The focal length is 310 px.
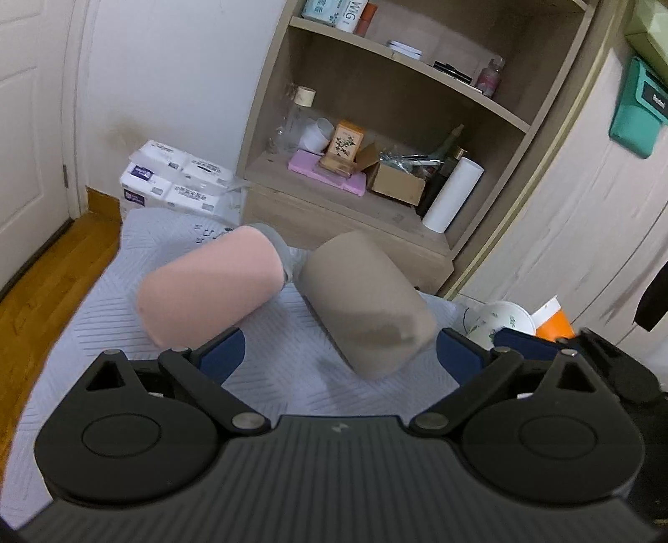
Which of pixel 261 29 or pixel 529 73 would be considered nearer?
pixel 529 73

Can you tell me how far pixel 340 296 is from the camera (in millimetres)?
231

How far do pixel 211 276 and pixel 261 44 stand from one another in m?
0.807

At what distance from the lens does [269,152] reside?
669 millimetres

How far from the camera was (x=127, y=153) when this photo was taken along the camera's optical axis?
935 millimetres

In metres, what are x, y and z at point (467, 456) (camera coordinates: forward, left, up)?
(0.047, -0.025, -0.038)

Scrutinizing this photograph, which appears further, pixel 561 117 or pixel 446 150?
pixel 446 150

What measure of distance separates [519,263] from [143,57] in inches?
47.88

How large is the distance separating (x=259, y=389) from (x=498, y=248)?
1.697 ft

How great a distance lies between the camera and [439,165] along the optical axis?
0.735 m

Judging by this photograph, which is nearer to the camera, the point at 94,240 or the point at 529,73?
the point at 529,73

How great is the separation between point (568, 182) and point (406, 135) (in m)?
0.442

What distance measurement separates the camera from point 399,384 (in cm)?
24.8

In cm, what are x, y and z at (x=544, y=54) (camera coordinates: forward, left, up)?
(42.1, -41.6, 41.0)

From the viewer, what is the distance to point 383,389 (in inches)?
9.38

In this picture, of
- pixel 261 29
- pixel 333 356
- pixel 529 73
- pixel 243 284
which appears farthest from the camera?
pixel 261 29

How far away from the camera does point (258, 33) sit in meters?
0.683

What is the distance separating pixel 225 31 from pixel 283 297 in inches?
33.21

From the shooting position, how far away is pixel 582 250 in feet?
1.698

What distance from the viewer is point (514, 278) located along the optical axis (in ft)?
1.921

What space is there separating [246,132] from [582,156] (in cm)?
62.1

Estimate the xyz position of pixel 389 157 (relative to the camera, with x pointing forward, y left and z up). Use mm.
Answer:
(729, -126, 245)

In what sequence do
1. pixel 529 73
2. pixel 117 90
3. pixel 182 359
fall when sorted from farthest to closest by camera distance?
pixel 117 90 → pixel 529 73 → pixel 182 359
